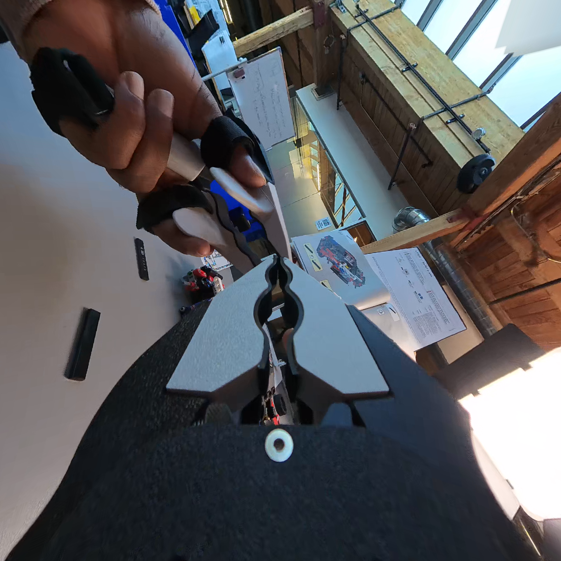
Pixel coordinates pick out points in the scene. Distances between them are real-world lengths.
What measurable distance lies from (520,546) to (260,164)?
0.198 metres

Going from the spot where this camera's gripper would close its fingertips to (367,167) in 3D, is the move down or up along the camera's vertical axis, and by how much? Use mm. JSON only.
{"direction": "up", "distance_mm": 2223}

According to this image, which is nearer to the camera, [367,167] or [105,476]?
[105,476]

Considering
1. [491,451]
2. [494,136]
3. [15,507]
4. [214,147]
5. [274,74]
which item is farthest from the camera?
[494,136]

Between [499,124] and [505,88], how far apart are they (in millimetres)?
549

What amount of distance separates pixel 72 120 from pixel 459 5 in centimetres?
571.9

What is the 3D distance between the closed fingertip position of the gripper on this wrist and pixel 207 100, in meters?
0.126

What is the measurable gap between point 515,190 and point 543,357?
8.897 feet

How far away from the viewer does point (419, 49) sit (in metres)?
3.592

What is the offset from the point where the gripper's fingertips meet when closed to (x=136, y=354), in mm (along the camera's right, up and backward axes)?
(-118, -75, -41)

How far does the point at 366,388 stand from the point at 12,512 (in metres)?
0.154

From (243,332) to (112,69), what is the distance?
0.173m

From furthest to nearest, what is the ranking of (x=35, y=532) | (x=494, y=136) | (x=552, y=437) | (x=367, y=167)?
(x=367, y=167) > (x=494, y=136) > (x=552, y=437) > (x=35, y=532)

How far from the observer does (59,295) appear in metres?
0.150

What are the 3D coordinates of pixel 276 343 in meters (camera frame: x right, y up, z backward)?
(-0.027, -0.410, -1.524)

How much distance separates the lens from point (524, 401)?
0.451 metres

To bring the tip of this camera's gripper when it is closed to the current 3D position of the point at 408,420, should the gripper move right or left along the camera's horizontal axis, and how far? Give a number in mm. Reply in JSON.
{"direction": "right", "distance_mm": 31}

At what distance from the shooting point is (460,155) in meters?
2.918

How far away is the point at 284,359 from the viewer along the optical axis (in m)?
1.552

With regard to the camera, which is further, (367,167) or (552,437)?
(367,167)

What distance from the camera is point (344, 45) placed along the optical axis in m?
4.128

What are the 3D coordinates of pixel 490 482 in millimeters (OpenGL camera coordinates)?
(402, -387, -451)

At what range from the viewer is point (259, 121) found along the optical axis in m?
2.870

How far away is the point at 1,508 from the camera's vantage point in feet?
0.312

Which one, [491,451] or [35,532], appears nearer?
[35,532]

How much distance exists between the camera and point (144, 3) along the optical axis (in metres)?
0.135

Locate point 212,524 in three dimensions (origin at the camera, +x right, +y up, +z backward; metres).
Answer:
(-0.011, -0.041, -0.040)
